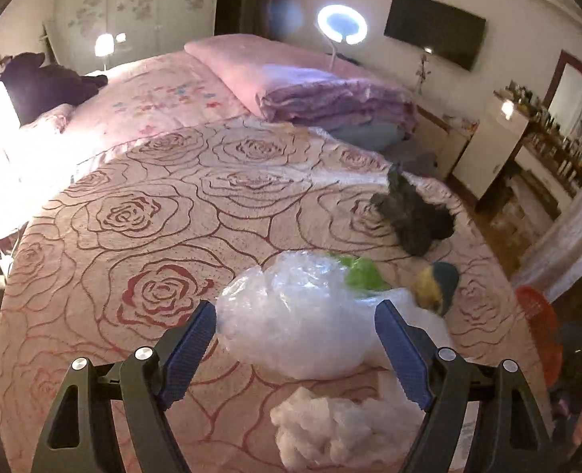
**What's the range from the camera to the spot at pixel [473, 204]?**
about 137.7 cm

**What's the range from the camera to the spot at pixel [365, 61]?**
about 203.8 cm

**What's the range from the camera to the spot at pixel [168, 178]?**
about 26.3 cm

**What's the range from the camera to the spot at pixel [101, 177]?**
about 24.9 cm

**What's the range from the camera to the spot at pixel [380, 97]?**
about 82.5 cm

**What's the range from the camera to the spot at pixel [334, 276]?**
about 13.8 cm

